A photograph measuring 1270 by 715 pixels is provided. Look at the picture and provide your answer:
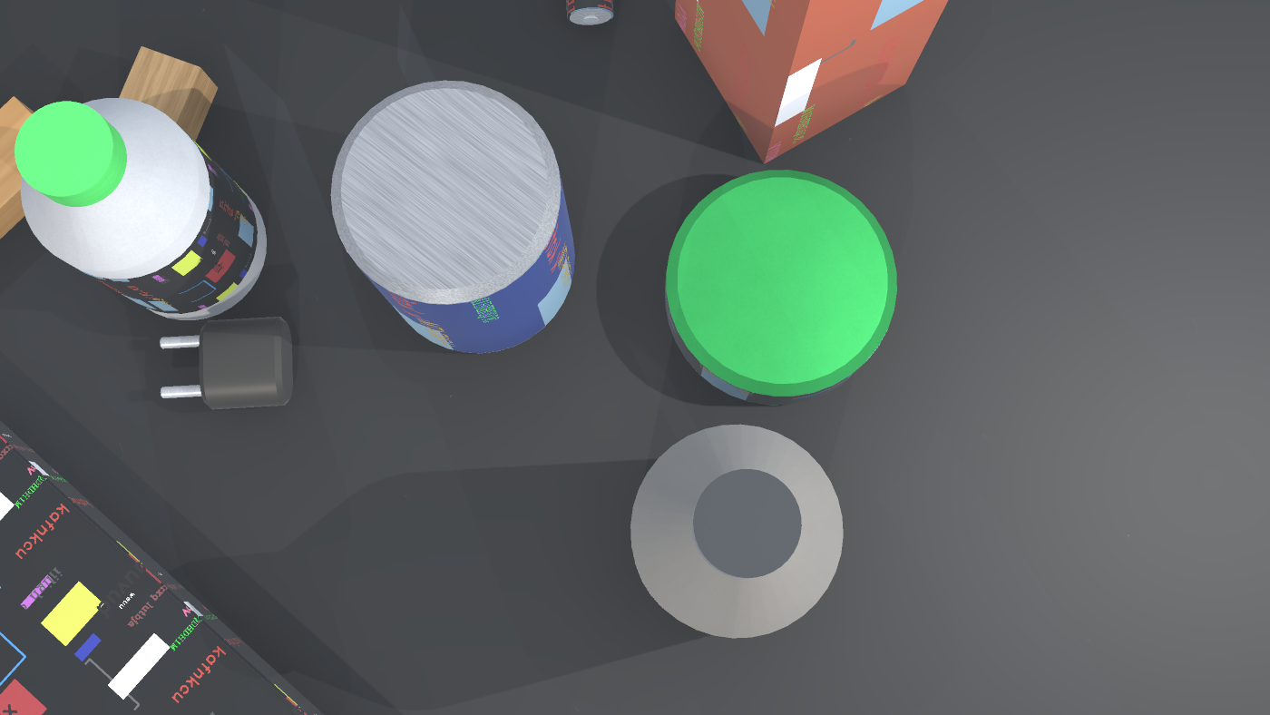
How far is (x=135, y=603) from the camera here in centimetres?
55.9

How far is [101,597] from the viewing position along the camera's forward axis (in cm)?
55.9

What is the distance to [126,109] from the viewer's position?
50.4cm

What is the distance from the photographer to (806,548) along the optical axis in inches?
17.82

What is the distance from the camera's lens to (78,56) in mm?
613

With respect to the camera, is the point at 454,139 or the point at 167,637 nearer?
the point at 454,139

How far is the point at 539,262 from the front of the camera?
499 millimetres

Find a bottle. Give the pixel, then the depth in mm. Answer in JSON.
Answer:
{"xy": [737, 531], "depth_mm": 425}

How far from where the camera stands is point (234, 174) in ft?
1.987

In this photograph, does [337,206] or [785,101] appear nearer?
[337,206]

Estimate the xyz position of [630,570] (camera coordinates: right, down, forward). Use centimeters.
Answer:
(-0.2, 8.0, 58.2)

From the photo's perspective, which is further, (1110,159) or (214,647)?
(1110,159)

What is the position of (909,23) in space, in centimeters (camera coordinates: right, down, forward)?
(9.3, -11.3, 52.3)

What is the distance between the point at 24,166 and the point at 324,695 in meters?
0.224

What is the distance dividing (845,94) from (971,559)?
7.11 inches

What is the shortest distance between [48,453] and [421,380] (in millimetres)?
145

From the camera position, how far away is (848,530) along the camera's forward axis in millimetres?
583

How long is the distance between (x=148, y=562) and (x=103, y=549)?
18 mm
